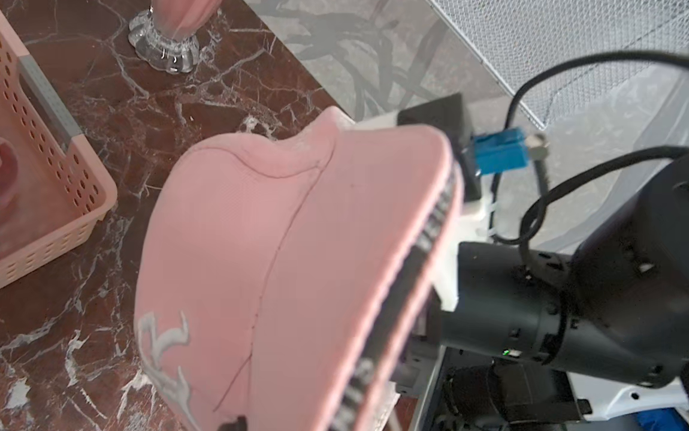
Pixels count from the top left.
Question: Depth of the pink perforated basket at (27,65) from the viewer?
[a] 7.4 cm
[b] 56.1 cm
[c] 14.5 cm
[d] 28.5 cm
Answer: d

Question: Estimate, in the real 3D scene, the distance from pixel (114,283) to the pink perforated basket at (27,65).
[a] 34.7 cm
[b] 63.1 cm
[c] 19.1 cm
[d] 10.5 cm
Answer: c

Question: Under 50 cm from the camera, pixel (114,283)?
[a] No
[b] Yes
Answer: b

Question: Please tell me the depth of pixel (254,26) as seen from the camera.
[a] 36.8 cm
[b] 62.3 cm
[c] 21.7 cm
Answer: b

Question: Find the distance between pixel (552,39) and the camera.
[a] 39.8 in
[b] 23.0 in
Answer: b

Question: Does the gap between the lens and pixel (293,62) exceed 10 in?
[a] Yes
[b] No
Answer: a

